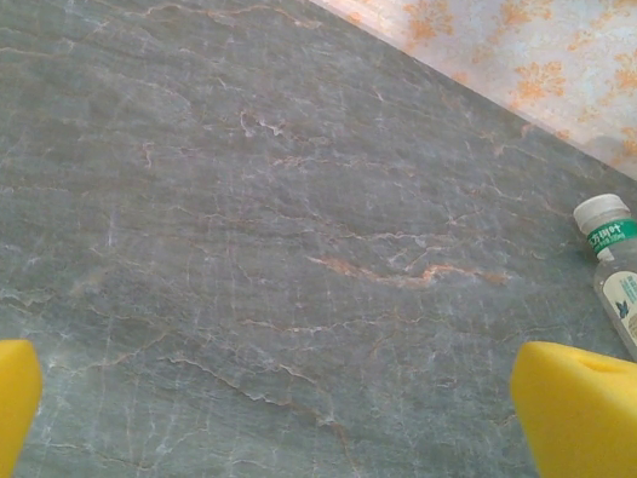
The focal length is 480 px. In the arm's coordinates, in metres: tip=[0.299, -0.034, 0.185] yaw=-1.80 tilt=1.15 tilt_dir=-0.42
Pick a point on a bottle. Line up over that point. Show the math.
Bottle: pixel (629, 275)
Spot straight below the gripper: (138, 476)
Gap right in the image ≈ 0.357 m
Gap up in the image ≈ 0.149 m
Image right, in the arm's axes = (cos(yaw), sin(yaw)) = (cos(-1.80), sin(-1.80)) = (-0.227, -0.974)
Image up, in the arm's axes = (-sin(yaw), cos(yaw)) = (0.974, -0.227)
Move = gap right · image right + gap up · image up = 0.357 · (-0.227, -0.974) + 0.149 · (0.974, -0.227) = (0.064, -0.382) m
New position = tip + move = (0.299, -0.034) + (0.064, -0.382) = (0.363, -0.416) m
Distance to move = √(0.064² + (-0.382)²) = 0.387 m
Lined up before the move (within 0.02 m)? 0.387 ≥ 0.02, so no
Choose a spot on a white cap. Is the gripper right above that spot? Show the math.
White cap: pixel (591, 208)
Spot straight below the gripper: (138, 476)
Gap right in the image ≈ 0.359 m
Gap up in the image ≈ 0.218 m
Image right, in the arm's axes = (cos(yaw), sin(yaw)) = (cos(-1.80), sin(-1.80)) = (-0.227, -0.974)
Image up, in the arm's axes = (-sin(yaw), cos(yaw)) = (0.974, -0.227)
Move = gap right · image right + gap up · image up = 0.359 · (-0.227, -0.974) + 0.218 · (0.974, -0.227) = (0.131, -0.399) m
New position = tip + move = (0.299, -0.034) + (0.131, -0.399) = (0.430, -0.433) m
Distance to move = √(0.131² + (-0.399)²) = 0.420 m
Lined up (within 0.02 m)? 0.420 ≥ 0.02, so no
